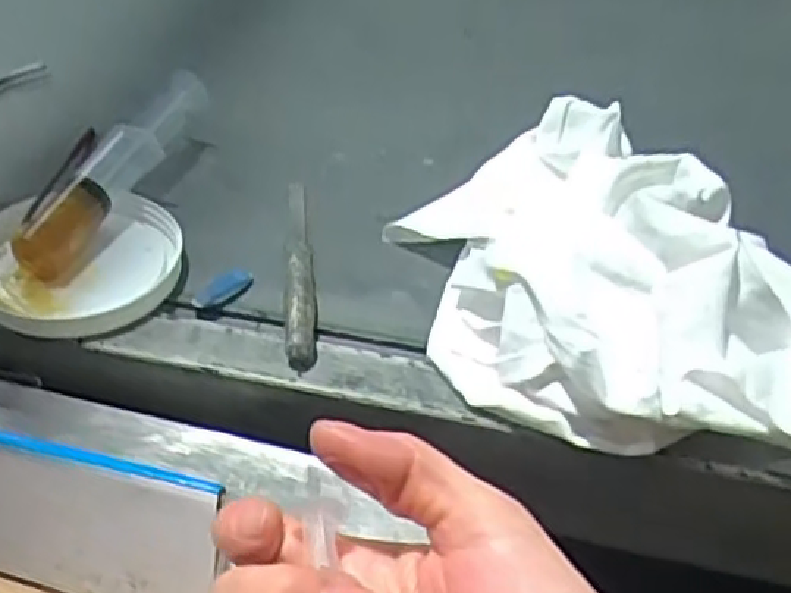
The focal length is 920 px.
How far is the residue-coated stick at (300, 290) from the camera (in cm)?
55.1
